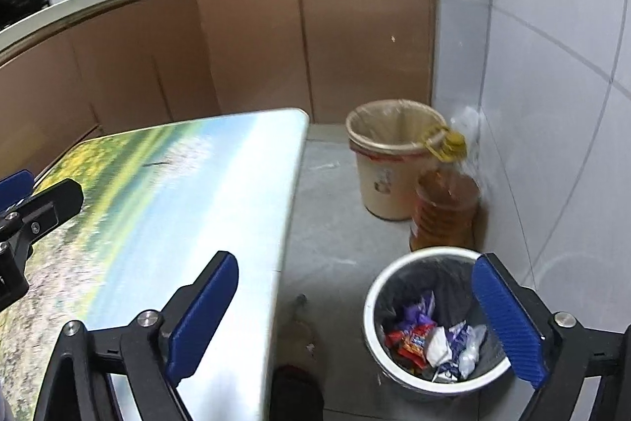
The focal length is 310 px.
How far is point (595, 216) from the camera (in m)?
0.246
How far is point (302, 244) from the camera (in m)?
0.845
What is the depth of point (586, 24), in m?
0.248
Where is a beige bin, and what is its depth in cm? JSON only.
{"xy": [385, 131], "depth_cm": 92.7}
